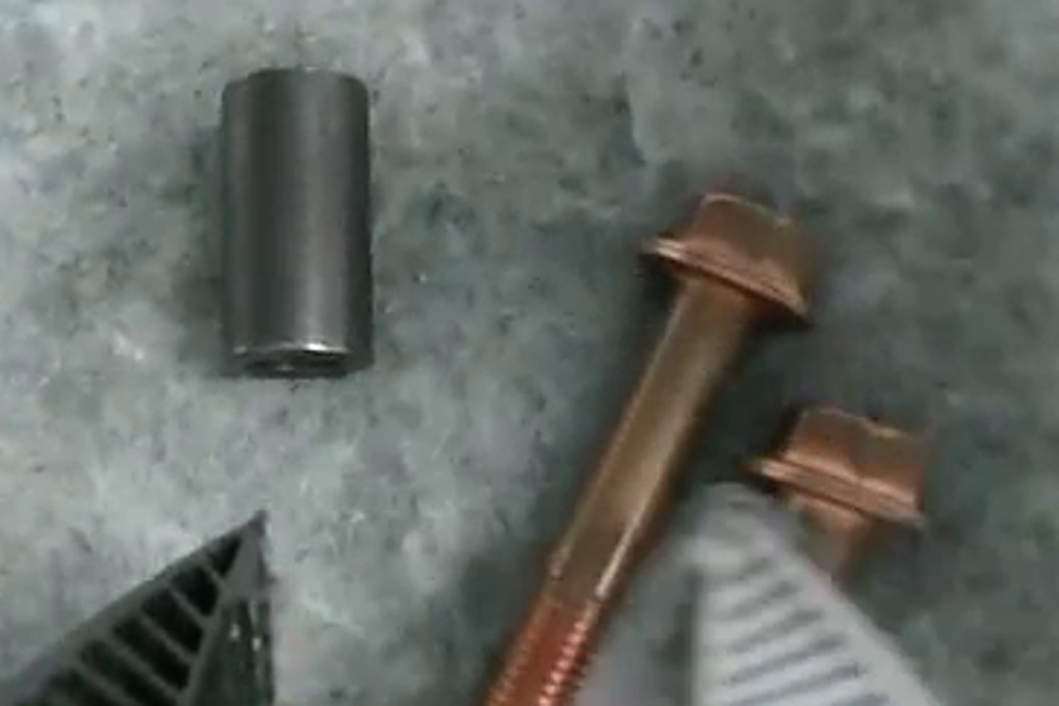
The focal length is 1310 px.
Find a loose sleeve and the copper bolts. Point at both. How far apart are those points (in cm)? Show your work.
Loose sleeve: at (299, 223), depth ≈ 14.6 cm
Copper bolts: at (619, 506), depth ≈ 13.8 cm
Offset in the image plane ≈ 4.6 cm
Depth offset = 14.6 − 13.8 = 0.8 cm
Distance = √(offset in the image plane² + depth offset²) = √(4.6² + 0.8²) = 4.7 cm
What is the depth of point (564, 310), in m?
0.151
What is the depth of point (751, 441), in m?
0.144
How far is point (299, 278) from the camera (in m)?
0.145
